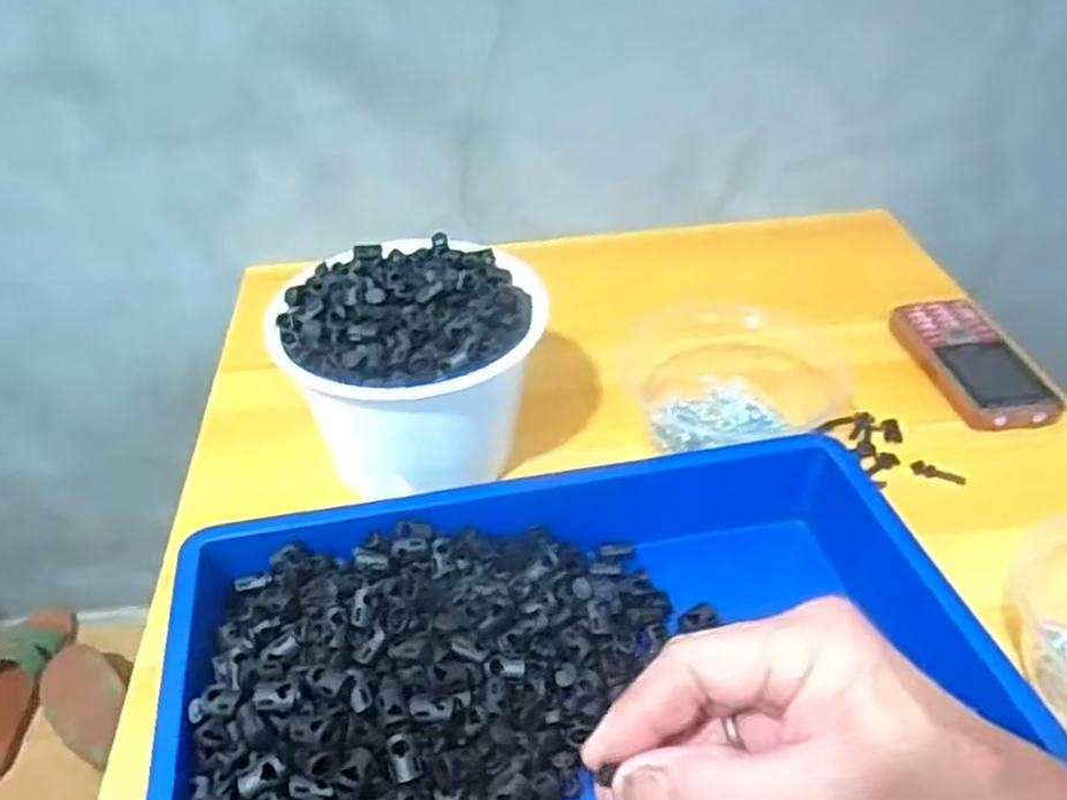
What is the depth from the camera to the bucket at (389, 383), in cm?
55.5
